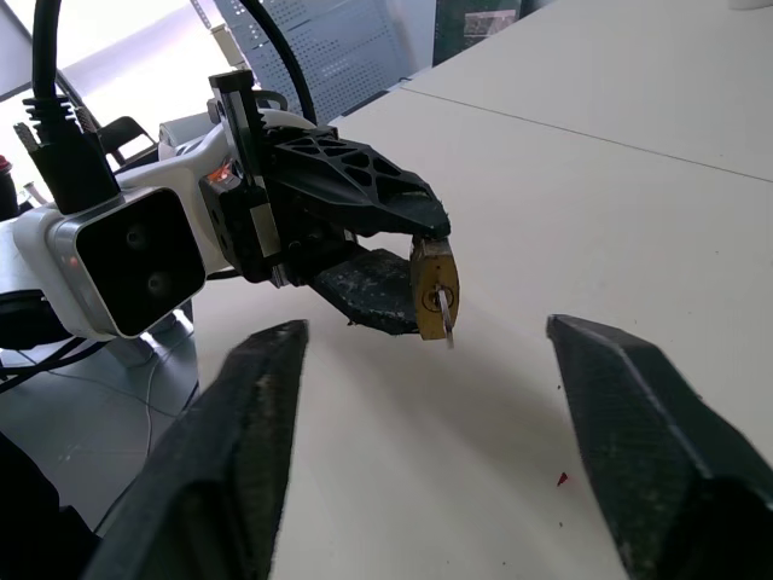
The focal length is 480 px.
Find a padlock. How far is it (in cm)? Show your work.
Pixel: (431, 288)
Endpoints: (431, 241), (438, 338)
Size in pixels = sqrt((438 - 431)^2 + (338 - 241)^2) = 97 px
Physical size ≈ 2.6 cm
Depth = focal length * physical size / size in pixels = 480 * 2.6 / 97 = 12.9 cm
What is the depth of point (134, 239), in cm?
15.4
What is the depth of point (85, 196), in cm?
14.6
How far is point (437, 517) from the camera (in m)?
0.206
